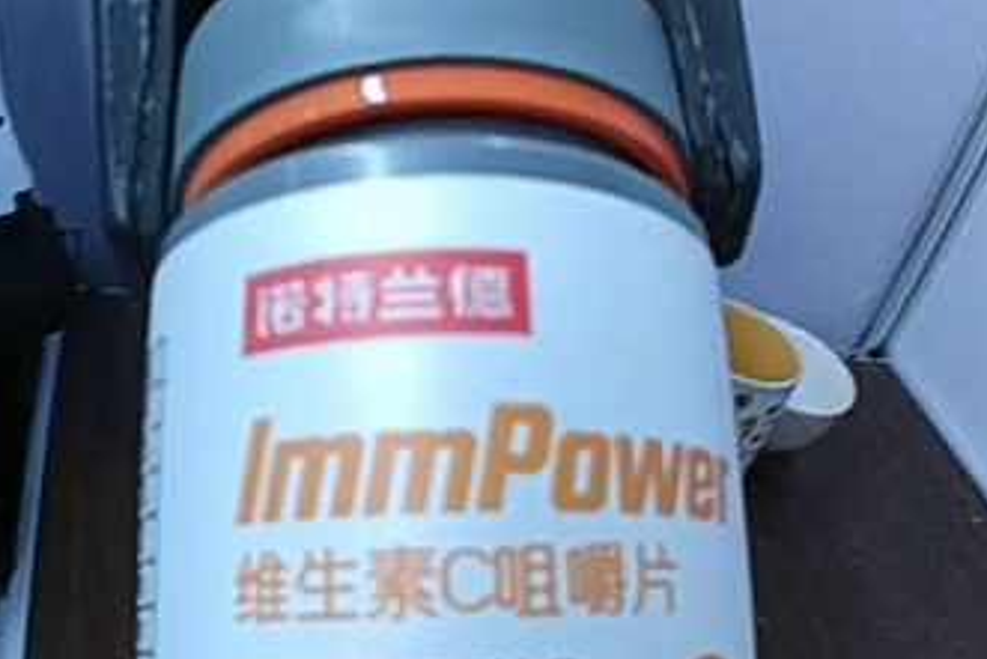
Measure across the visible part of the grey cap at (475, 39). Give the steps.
Real size ≈ 4.4 cm
Opposite edges: (183, 62), (659, 25)
Size in the image = √((659 − 183)² + (62 − 25)²) = 477 px
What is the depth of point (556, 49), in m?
0.079
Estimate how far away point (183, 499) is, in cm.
7.0
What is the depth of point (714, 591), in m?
0.070
